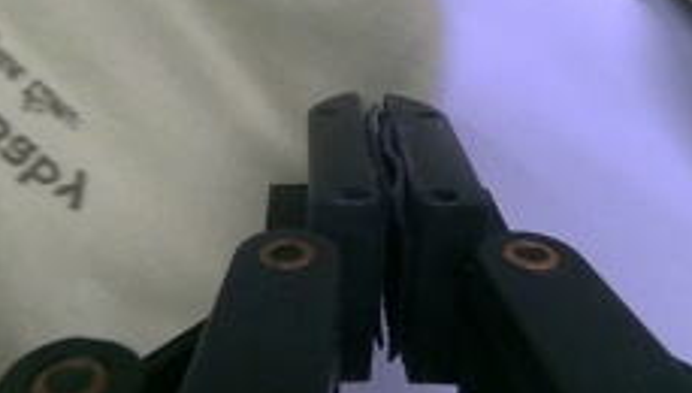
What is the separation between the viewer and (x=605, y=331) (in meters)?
0.063

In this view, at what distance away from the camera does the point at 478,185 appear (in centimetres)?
8.3

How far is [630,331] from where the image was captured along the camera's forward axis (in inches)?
2.49

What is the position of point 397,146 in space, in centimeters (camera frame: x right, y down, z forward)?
(0.7, -0.7, 9.4)

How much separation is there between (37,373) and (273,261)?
2.6 cm

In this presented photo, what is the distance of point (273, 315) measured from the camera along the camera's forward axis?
0.064 meters

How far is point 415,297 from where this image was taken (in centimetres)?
8.2

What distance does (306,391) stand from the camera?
0.056m

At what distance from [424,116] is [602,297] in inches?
1.69

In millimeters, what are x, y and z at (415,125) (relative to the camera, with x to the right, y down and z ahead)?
(10, -11, 97)

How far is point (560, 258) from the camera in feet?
0.245

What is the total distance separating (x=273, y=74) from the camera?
0.366ft

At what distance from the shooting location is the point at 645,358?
60mm

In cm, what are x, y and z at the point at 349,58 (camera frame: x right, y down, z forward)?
(0.0, -2.4, 11.5)
